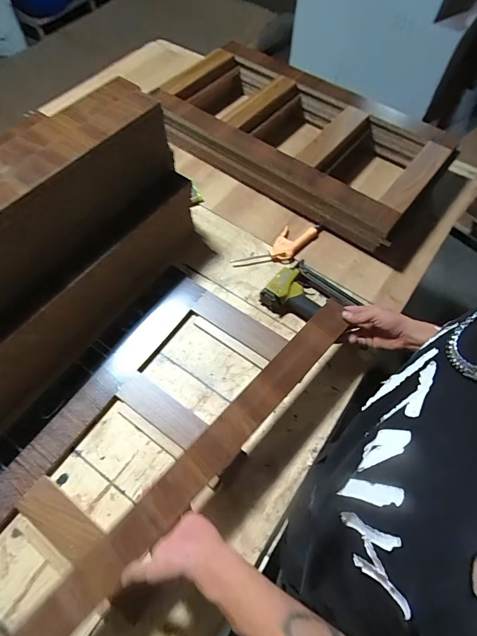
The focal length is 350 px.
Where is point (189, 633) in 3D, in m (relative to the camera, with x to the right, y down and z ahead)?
(-0.073, 0.475, 0.522)

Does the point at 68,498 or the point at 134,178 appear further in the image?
the point at 134,178

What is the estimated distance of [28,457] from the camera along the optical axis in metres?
0.615

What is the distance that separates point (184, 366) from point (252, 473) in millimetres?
246

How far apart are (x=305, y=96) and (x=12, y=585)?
1.345 meters

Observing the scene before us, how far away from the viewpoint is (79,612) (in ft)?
1.465

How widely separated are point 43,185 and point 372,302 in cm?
67.3

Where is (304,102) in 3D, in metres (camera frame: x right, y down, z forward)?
(0.204, -0.668, 1.076)

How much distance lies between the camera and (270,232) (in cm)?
90.2

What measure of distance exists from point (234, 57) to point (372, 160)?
22.20 inches

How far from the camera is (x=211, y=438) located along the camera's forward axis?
54.4cm

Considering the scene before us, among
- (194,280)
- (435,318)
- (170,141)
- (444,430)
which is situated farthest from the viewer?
(435,318)

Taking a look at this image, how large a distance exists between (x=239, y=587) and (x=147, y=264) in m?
0.606

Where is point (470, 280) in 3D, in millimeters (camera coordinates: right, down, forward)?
(1136, -184, 1701)

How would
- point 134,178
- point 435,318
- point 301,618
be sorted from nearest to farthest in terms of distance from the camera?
point 301,618 < point 134,178 < point 435,318

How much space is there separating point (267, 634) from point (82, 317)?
57.4 centimetres

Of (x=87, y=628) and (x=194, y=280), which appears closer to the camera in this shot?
(x=87, y=628)

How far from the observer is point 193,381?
2.309ft

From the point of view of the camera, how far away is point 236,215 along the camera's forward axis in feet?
3.039

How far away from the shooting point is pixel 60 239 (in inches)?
23.93

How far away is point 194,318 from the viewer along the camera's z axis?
76.7 centimetres

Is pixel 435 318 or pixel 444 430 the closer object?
pixel 444 430

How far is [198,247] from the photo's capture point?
84.8cm
